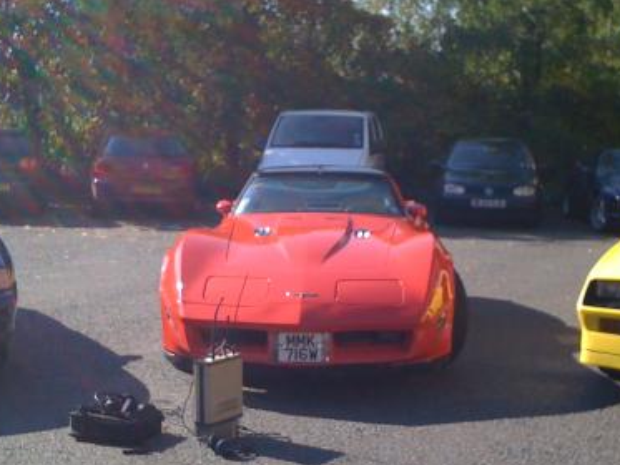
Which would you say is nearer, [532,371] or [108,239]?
[532,371]

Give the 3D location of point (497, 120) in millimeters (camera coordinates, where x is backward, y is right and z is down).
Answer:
(-22712, 3764, -2247)

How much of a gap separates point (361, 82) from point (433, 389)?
1613 centimetres

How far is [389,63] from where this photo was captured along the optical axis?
22834mm

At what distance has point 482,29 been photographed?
2260 cm

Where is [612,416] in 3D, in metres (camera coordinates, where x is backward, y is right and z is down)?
(-6.29, 1.70, 1.03)

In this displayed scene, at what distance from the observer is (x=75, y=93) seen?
67.3 feet

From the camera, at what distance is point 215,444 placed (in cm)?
549

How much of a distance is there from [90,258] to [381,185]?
17.5 ft

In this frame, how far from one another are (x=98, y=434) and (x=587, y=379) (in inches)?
127

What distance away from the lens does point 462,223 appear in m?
17.3

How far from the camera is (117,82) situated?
67.0 ft

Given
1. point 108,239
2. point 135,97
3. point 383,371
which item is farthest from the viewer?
point 135,97

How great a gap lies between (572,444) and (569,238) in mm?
10661

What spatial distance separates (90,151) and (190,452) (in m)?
16.0

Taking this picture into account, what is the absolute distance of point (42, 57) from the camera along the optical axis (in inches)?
798

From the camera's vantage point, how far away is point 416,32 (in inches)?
967

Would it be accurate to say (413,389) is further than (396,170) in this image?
No

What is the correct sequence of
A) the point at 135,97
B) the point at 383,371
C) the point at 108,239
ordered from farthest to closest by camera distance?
the point at 135,97, the point at 108,239, the point at 383,371

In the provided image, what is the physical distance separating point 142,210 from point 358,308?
1285cm

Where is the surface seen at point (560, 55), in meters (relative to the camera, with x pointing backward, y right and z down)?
(-22.84, 5.06, -3.57)

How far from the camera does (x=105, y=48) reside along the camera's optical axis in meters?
20.2
